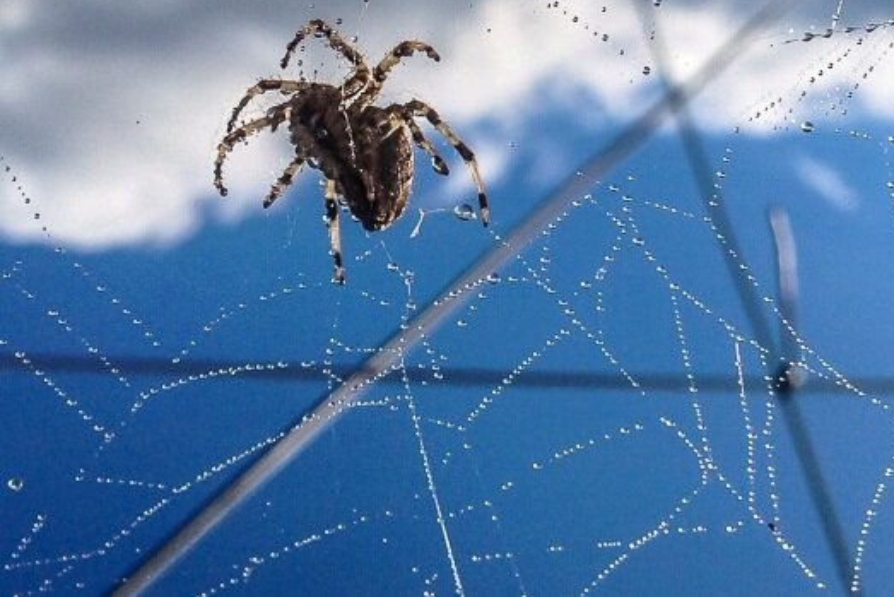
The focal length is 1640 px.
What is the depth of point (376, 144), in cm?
14.4
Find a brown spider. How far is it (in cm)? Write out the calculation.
Pixel: (351, 139)
Opposite edges: (248, 91), (484, 204)
Apparent size = sqrt((484 - 248)**2 + (204 - 91)**2) = 262 px
Real size ~ 2.3 cm
Distance from the camera = focal length * real size / apparent size = 1640 * 2.3 / 262 = 14.4 cm
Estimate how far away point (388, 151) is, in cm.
14.4
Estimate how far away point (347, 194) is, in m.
0.143
